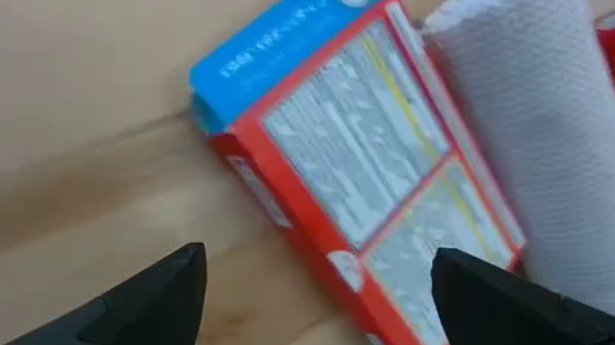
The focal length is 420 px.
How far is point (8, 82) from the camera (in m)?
0.106
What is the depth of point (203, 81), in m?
0.111
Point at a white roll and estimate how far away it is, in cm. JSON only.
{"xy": [546, 122], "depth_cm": 14.2}
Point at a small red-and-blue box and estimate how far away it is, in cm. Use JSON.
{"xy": [362, 198], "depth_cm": 13.3}
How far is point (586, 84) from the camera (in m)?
0.137
